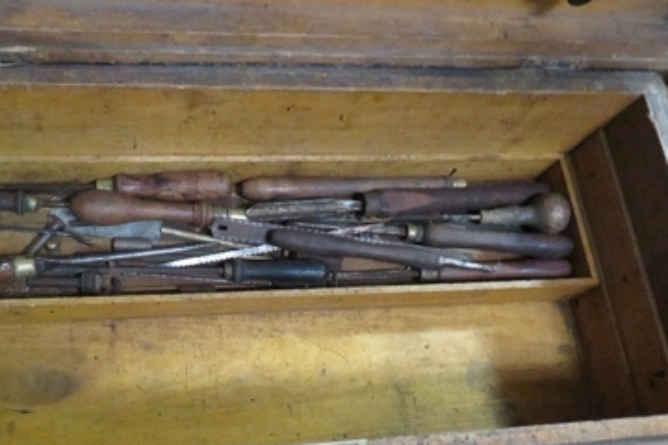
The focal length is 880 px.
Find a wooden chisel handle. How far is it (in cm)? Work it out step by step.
Position in the image: (333, 186)
Edge pixels: (240, 190), (464, 182)
Size in the image = √((464 − 240)² + (190 − 182)²) = 224 px
Actual size ≈ 25.4 cm
Distance from the camera = focal length × actual size / size in the image = 880 × 25.4 / 224 = 99.8 cm
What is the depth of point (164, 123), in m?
0.930
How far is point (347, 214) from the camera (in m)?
1.007
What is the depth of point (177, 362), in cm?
98.8
